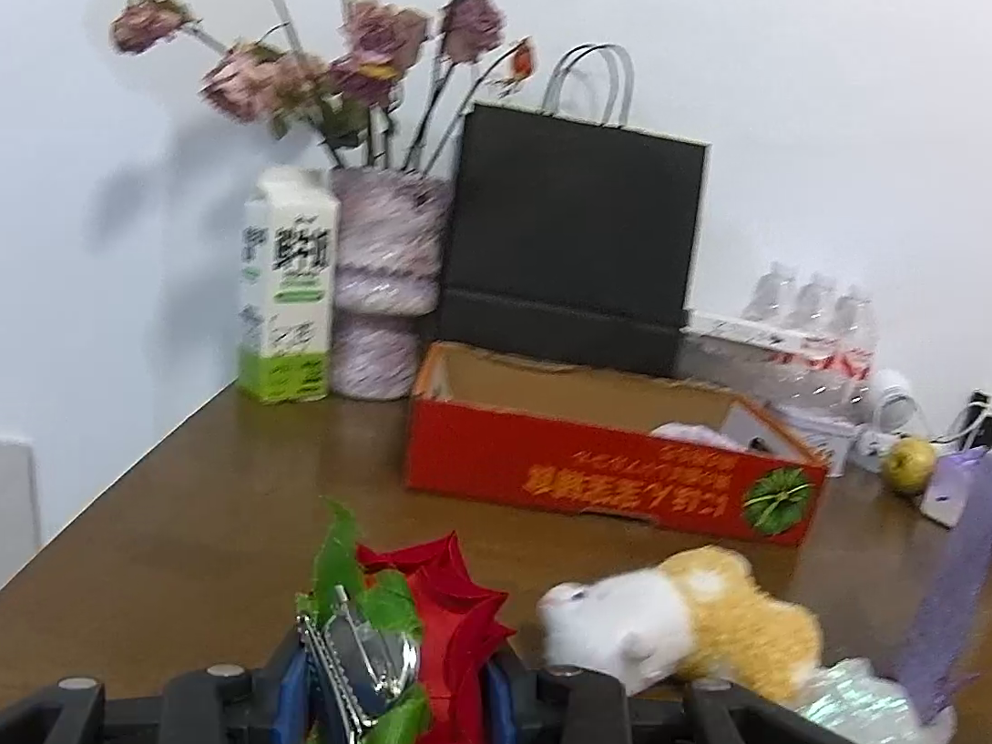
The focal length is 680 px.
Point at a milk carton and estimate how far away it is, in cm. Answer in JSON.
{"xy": [287, 296], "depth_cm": 63.6}
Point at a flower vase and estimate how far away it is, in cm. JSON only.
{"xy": [387, 296], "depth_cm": 66.4}
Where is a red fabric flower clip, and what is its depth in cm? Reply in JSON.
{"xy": [446, 624], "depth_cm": 12.6}
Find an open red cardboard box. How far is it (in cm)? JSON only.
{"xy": [610, 460], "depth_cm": 46.8}
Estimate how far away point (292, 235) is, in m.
0.615
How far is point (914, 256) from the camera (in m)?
0.688
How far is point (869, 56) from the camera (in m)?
0.600
